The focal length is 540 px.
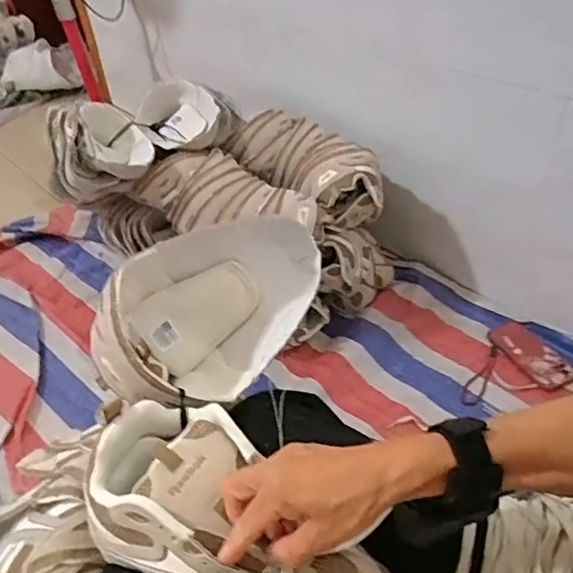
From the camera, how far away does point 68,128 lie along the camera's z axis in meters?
0.99

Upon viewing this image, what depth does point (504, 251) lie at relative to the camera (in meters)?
1.05

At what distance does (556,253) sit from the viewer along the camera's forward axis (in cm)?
92.1

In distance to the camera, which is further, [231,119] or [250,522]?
[231,119]

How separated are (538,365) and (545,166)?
344mm

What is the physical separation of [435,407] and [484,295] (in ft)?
0.96

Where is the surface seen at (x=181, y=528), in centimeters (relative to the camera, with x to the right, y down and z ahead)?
(-7.1, 16.4, 36.6)

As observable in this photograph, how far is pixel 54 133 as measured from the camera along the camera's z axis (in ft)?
3.30

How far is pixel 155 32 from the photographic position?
154.0 centimetres

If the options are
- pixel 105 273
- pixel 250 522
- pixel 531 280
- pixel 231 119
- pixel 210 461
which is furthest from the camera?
pixel 105 273

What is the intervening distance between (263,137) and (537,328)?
632 millimetres

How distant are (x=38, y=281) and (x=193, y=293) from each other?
83.9cm

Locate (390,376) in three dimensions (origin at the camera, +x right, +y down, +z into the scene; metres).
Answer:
(0.187, 0.163, 0.978)

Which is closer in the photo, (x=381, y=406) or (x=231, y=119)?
(x=381, y=406)

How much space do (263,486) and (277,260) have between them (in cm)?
30.3

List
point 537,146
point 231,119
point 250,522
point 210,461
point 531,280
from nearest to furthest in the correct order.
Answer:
point 250,522 → point 210,461 → point 537,146 → point 531,280 → point 231,119

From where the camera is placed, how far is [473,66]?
90.2cm

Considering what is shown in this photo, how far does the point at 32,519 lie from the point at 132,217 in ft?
2.14

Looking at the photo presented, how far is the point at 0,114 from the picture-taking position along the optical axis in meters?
1.95

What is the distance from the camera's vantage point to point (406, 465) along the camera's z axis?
33.1cm

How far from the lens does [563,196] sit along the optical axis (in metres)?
0.86

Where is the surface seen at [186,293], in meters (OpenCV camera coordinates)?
(-0.104, 0.007, 0.564)
